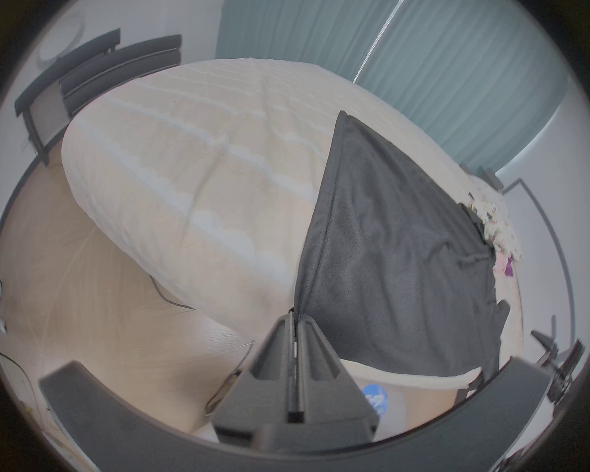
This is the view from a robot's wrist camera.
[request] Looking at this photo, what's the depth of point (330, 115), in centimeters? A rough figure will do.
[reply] Looks like 27 centimeters.
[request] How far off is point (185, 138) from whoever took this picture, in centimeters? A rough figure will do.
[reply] It's about 14 centimeters away.
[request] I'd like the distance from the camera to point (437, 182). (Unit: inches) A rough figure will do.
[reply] About 13 inches.
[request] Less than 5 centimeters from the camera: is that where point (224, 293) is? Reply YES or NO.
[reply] NO.
